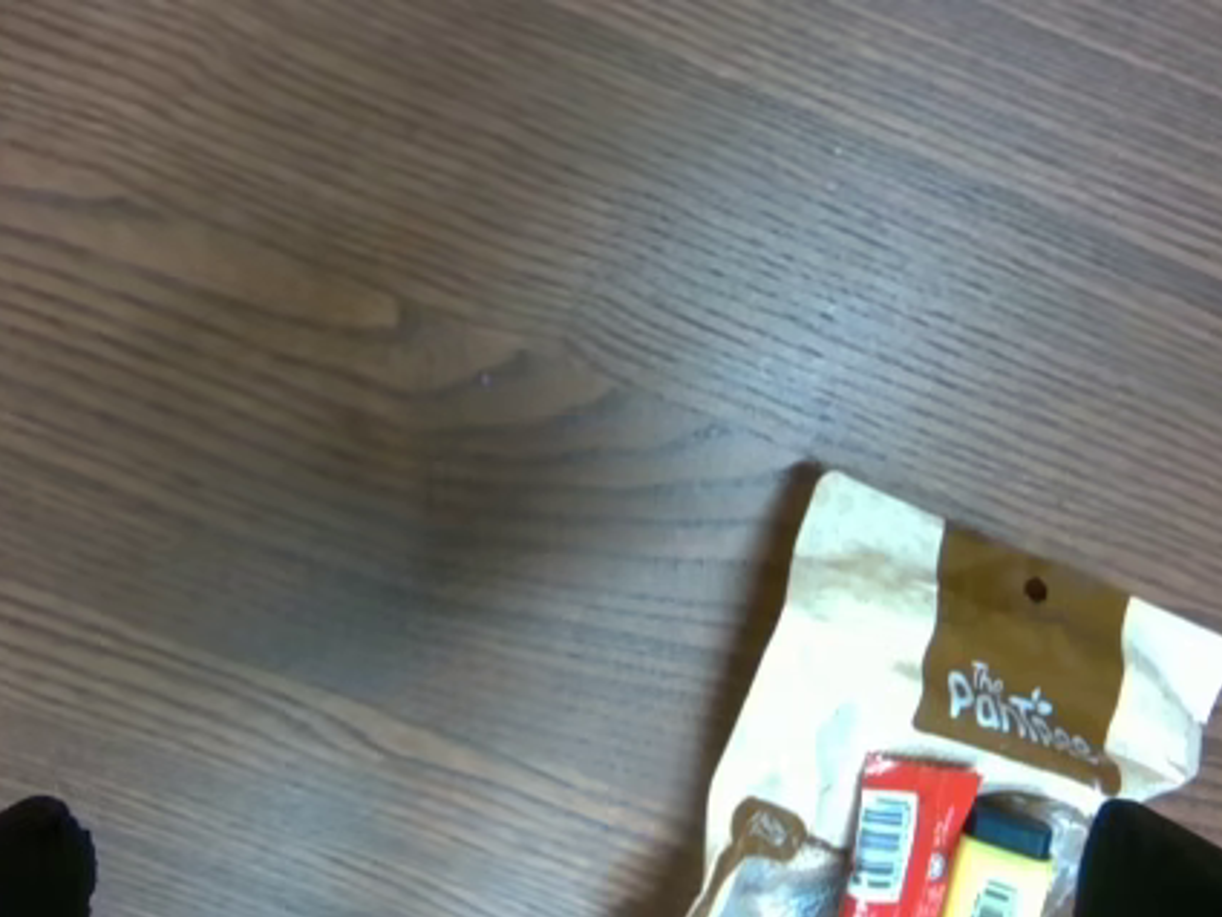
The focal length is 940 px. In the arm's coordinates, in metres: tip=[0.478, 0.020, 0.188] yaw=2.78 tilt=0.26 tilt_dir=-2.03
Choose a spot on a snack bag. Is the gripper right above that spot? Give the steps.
Snack bag: pixel (961, 653)
Spot straight below the gripper: (544, 510)
Offset right in the image ≈ 0.117 m
Offset up in the image ≈ -0.034 m
Image right, in the arm's axes = (cos(yaw), sin(yaw)) = (cos(2.78), sin(2.78)) = (-0.935, 0.354)
Image up, in the arm's axes = (-sin(yaw), cos(yaw)) = (-0.354, -0.935)
Move = offset right × image right + offset up × image up = 0.117 × (-0.935, 0.354) + (-0.034) × (-0.354, -0.935) = (-0.097, 0.073) m
Goal = tip + move = (0.478, 0.020) + (-0.097, 0.073) = (0.381, 0.093) m
Distance to move = √((-0.097)² + 0.073²) = 0.121 m
Lined up (within 0.02 m)? 0.121 ≥ 0.02, so no
